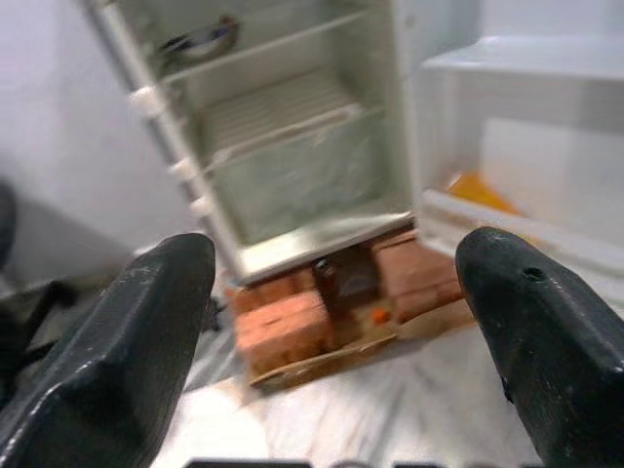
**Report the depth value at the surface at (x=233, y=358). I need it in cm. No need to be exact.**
Around 102 cm.

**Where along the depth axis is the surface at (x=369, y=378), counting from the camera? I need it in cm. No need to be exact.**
That's 91 cm.

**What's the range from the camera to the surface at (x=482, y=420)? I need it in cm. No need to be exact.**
81 cm.

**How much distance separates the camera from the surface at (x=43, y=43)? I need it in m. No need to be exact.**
Estimated at 0.89 m.

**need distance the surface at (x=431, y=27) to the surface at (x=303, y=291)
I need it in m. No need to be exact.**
roughly 0.62 m

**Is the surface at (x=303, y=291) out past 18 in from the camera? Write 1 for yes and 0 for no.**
1

